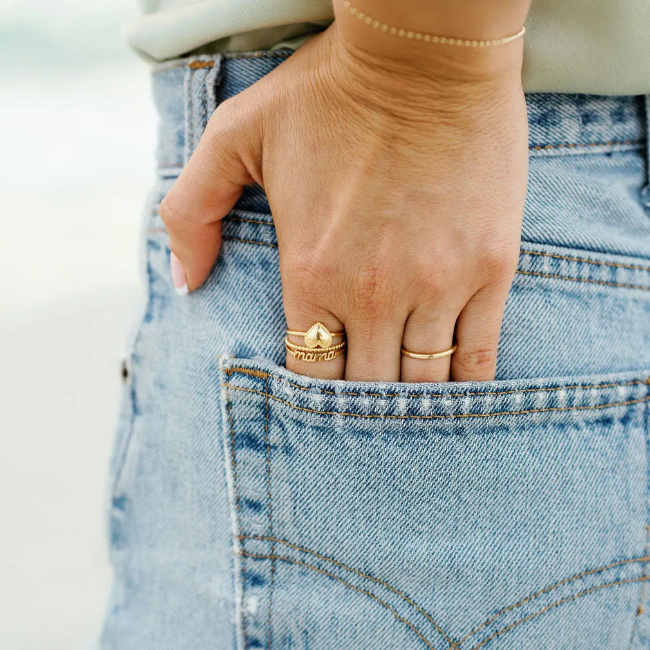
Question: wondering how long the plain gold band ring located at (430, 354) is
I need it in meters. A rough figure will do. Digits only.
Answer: 0.02

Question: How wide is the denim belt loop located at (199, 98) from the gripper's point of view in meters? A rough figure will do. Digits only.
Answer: 0.01

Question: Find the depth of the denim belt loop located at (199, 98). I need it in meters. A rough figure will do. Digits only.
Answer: 0.30

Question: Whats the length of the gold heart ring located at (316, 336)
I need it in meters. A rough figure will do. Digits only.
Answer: 0.02

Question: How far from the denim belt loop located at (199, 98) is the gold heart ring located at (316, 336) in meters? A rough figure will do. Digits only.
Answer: 0.10

